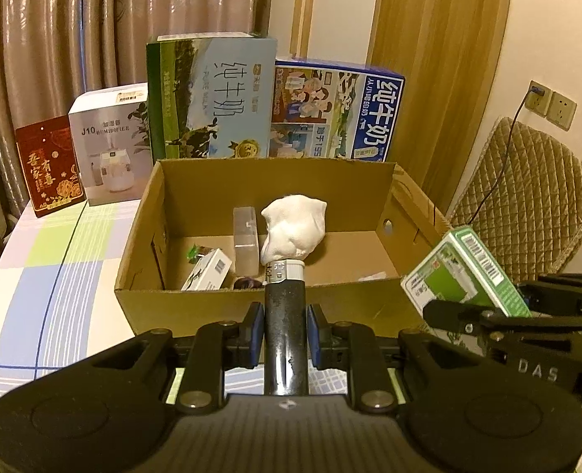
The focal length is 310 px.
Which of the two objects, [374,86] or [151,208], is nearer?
[151,208]

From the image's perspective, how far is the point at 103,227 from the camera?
0.447 meters

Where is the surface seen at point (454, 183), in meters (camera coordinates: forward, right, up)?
(1.011, 0.599, 0.193)

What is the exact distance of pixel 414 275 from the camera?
0.198 m

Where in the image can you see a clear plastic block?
(246, 241)

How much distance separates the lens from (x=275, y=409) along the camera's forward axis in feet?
0.192

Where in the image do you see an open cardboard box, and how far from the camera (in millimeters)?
(205, 307), 232 millimeters

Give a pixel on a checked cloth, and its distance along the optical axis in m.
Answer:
(58, 262), 0.375 m

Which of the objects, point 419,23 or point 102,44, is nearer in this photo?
point 419,23

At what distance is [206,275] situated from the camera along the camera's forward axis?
0.350 meters

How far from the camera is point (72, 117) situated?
1.213 ft

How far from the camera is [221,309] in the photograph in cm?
23.7

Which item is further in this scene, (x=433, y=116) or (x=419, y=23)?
(x=433, y=116)

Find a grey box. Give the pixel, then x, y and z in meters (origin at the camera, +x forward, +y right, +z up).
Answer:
(106, 145), at (0.425, -0.299, 0.147)

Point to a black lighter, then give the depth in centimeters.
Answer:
(286, 324), 14.5 centimeters

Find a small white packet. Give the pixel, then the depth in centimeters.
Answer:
(207,270), 35.5 centimeters

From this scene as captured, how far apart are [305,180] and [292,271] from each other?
265 millimetres

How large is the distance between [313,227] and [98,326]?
30.6 cm

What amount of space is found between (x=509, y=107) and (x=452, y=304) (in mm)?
939

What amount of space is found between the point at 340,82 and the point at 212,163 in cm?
31.8

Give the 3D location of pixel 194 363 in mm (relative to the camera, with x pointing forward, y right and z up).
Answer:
(76, -26, -34)

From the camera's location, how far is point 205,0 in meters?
1.021

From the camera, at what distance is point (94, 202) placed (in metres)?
0.479
